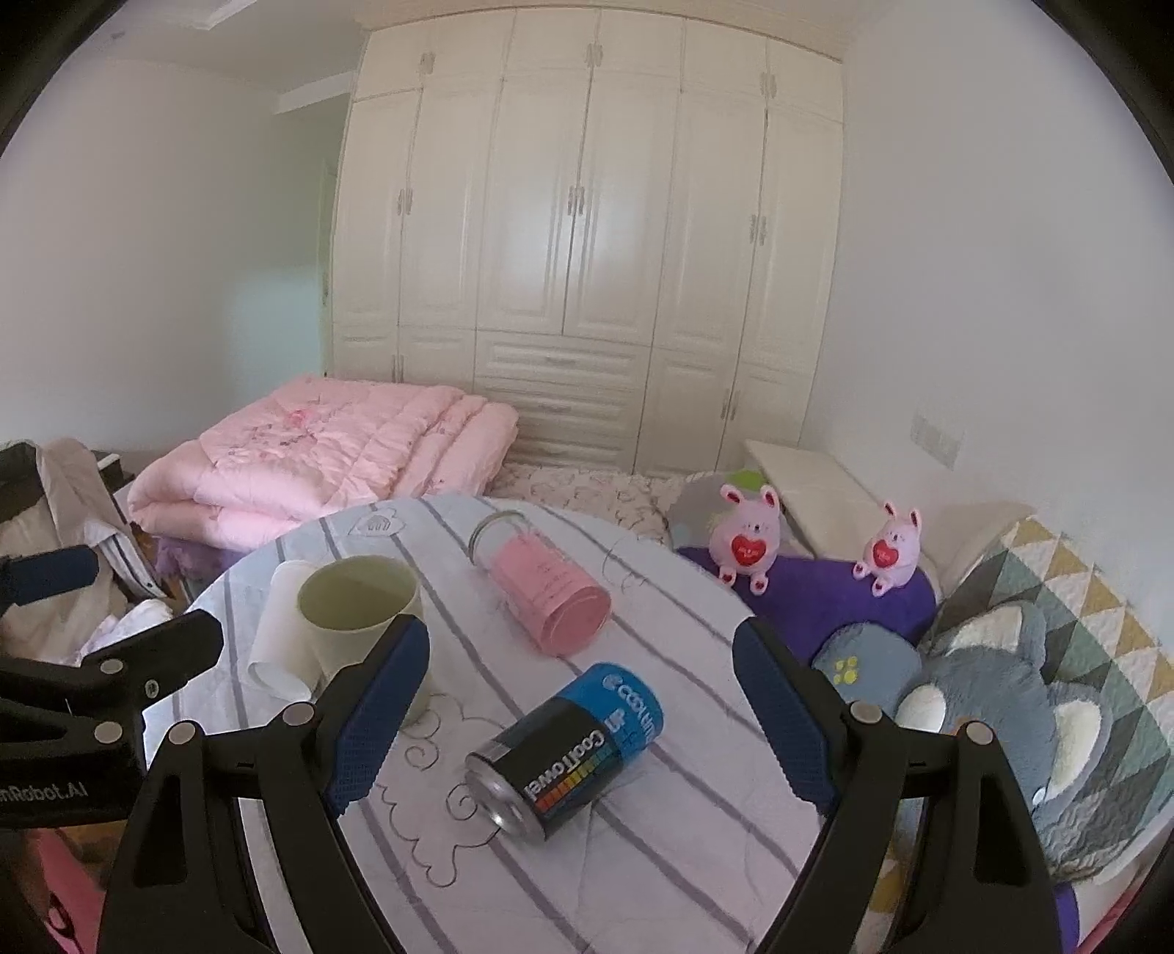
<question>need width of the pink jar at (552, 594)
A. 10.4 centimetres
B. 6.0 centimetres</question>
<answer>B</answer>
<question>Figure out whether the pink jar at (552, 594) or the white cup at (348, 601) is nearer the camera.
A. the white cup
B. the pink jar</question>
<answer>A</answer>
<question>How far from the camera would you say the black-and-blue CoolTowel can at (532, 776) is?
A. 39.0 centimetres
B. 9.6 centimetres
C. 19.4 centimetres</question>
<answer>C</answer>
